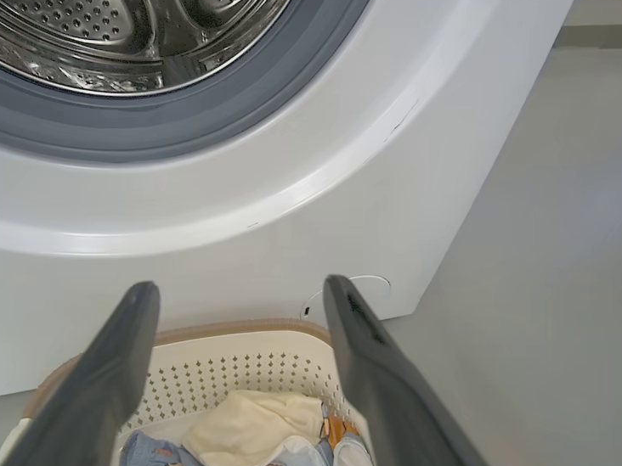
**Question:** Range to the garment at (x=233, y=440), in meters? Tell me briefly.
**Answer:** Relative to the camera, the garment at (x=233, y=440) sits at a depth of 0.389 m.

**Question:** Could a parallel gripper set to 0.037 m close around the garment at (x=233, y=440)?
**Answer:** no

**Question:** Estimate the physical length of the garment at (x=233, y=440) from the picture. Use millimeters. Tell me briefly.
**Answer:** The estimate for the length of the garment at (x=233, y=440) is 121 mm.

